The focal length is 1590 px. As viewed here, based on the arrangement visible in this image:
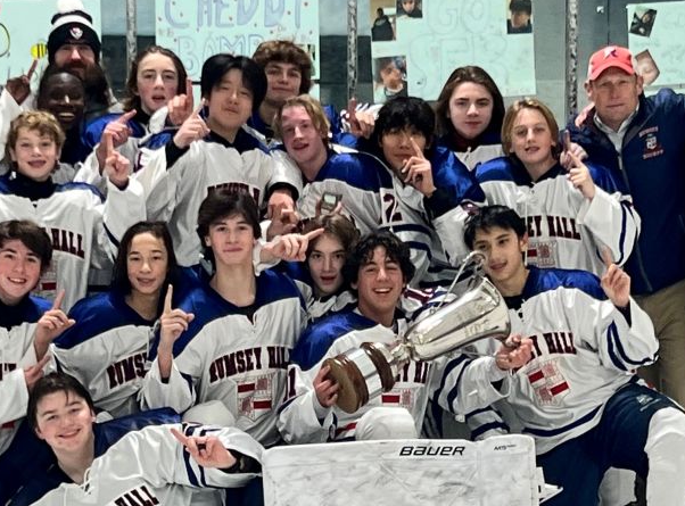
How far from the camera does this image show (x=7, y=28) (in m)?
7.09

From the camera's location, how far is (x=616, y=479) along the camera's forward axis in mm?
4238

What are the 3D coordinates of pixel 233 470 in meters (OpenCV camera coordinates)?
(-0.24, 0.48, 3.52)

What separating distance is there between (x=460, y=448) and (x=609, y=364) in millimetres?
575

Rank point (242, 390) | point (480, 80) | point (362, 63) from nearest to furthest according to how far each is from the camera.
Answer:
1. point (242, 390)
2. point (480, 80)
3. point (362, 63)

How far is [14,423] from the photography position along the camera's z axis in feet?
12.2

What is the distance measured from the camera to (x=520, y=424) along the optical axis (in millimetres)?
3979

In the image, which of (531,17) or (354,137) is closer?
(354,137)

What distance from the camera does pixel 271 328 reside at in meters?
3.81

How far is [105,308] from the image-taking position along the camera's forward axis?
12.6 feet

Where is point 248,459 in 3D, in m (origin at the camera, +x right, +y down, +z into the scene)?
(-0.21, 0.46, 3.53)

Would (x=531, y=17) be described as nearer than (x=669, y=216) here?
No

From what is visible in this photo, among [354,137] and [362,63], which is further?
[362,63]

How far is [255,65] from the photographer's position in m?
4.28

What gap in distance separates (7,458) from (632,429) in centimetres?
151

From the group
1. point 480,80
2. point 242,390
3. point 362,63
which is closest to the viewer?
point 242,390

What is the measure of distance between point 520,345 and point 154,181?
3.42 ft

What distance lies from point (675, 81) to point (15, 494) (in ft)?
14.4

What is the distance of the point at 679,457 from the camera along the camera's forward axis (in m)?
3.77

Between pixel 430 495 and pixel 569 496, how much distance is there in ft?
1.86

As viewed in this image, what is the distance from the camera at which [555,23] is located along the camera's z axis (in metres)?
7.27

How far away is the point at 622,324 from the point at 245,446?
98 cm

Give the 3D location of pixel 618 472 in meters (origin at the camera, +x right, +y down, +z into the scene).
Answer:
(0.74, 0.59, 4.24)
